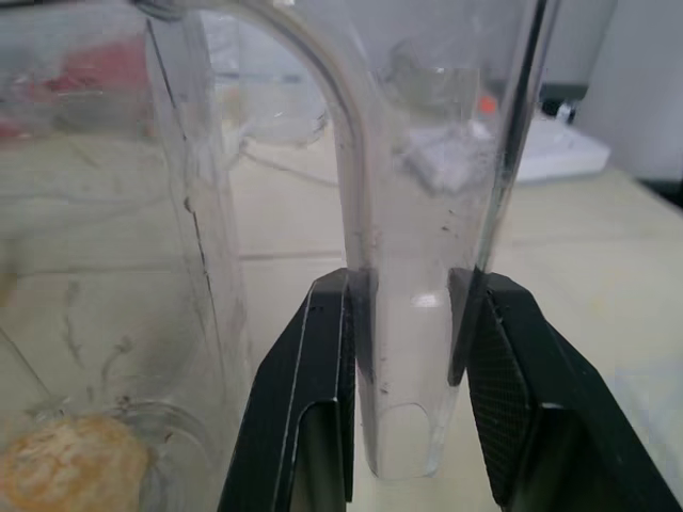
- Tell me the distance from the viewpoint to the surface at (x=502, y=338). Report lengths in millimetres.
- approximately 67 mm
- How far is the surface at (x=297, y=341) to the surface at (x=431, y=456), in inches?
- approximately 2.5 in
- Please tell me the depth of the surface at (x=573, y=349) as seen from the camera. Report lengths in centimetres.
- approximately 6.5 cm
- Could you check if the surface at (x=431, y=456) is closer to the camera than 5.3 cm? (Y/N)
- N
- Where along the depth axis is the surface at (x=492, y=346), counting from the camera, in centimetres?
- approximately 7.0 cm
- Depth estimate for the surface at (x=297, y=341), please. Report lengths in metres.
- approximately 0.067 m
